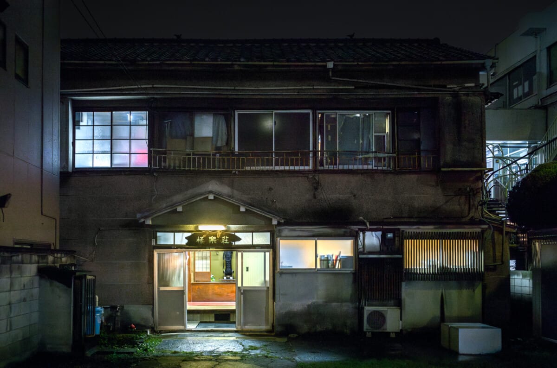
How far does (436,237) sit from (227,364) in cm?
796

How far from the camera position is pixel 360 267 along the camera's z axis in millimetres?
15273

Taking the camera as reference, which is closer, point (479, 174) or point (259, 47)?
point (479, 174)

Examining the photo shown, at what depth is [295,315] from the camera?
15.2m

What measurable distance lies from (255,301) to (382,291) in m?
4.30

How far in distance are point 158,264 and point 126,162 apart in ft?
12.5

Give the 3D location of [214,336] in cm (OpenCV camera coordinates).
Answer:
(-212, 504, 1495)

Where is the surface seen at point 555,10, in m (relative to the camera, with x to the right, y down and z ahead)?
(13.09, -8.20, 21.47)

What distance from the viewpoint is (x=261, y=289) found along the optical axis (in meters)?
15.5

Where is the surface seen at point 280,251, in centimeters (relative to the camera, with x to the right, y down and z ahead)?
(6, 230, 1548)

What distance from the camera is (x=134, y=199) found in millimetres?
15719

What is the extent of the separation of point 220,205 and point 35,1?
842 centimetres

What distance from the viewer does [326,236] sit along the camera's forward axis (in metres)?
15.4

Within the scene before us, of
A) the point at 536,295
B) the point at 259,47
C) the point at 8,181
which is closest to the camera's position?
the point at 8,181

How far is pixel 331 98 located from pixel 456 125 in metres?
4.42

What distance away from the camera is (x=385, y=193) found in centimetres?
1588

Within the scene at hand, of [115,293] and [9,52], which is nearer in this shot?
[9,52]

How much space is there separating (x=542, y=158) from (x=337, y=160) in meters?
8.35

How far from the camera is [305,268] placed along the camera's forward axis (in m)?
15.4

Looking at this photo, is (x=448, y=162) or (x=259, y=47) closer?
(x=448, y=162)

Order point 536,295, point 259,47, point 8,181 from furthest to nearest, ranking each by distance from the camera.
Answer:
1. point 259,47
2. point 536,295
3. point 8,181

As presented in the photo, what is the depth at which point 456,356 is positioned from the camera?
12.7 m

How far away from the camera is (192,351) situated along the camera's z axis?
13.2 m
